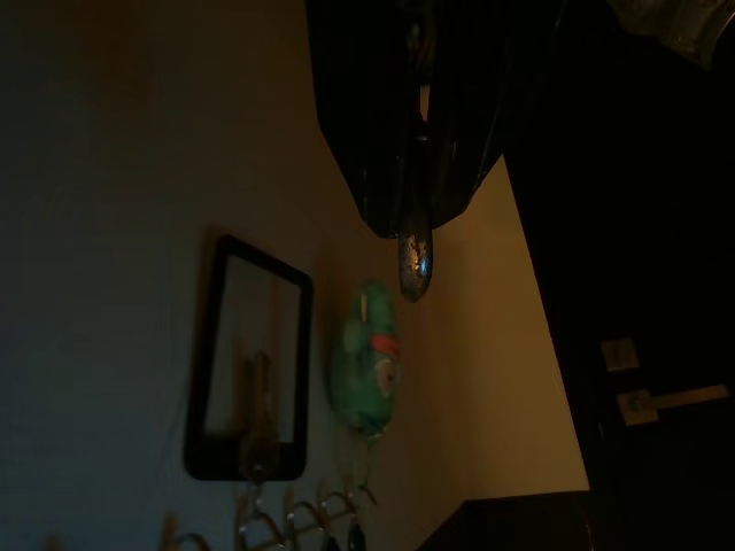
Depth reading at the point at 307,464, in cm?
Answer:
25.1 centimeters
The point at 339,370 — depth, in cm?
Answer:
28.5 centimeters
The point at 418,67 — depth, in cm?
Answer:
6.7 centimeters
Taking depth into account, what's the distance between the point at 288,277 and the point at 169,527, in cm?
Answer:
15.0 centimeters
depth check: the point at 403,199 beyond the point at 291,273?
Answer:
no
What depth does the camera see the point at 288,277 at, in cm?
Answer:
27.8 centimeters
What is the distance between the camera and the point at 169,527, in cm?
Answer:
16.0 centimeters
